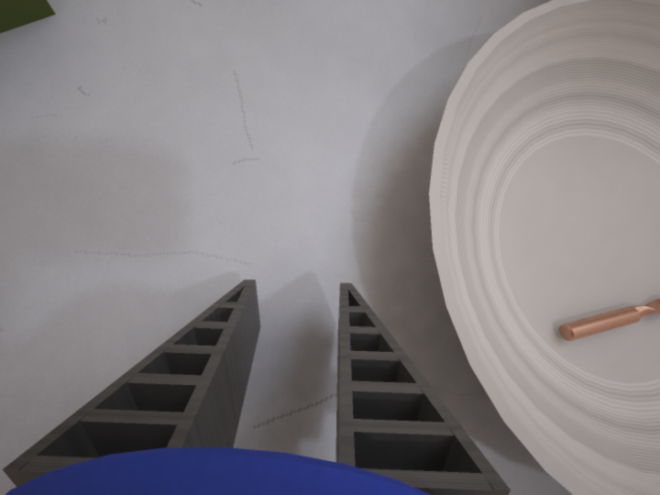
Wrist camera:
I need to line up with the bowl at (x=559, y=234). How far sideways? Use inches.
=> 3.6 inches right
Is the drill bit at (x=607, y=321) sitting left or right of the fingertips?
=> Right
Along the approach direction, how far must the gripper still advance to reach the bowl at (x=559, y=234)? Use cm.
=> 3.6 centimeters
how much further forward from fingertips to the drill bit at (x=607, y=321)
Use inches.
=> 0.5 inches
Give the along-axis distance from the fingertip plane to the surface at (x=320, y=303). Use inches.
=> 0.3 inches
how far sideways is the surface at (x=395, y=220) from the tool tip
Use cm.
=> 3.1 centimeters right
